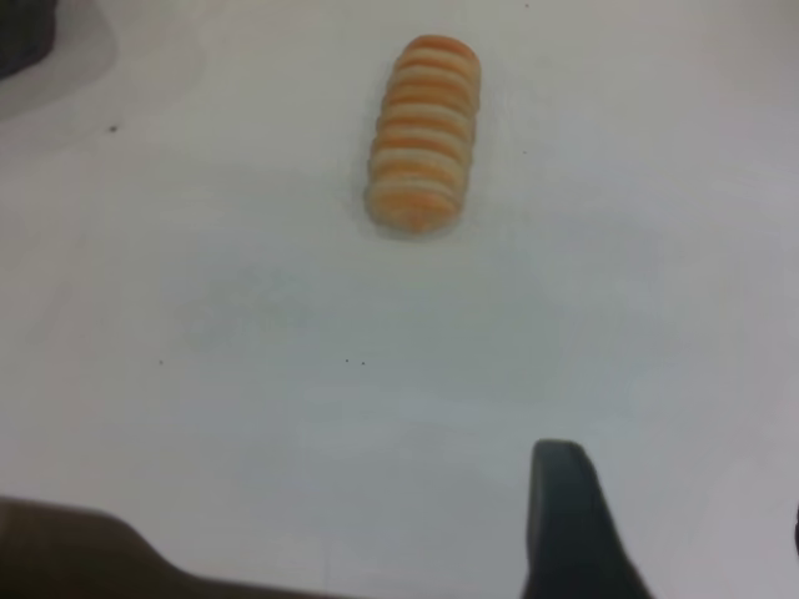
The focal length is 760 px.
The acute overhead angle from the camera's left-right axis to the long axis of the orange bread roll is 81 deg.
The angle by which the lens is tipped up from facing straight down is 26 deg.
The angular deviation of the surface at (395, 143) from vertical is 69 deg.
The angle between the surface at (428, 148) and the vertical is 86 deg.
